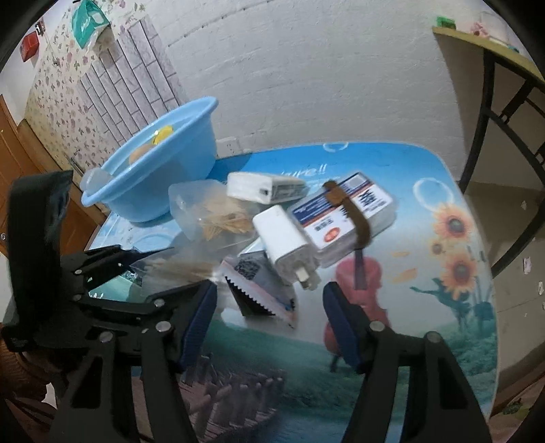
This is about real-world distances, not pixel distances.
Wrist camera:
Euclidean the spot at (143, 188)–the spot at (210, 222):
101 mm
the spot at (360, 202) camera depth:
141 mm
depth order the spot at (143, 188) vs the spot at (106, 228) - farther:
the spot at (106, 228)
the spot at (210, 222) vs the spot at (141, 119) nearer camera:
the spot at (210, 222)
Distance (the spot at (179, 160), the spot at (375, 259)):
217 mm
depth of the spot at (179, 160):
210 mm
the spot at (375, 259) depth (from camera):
141 mm
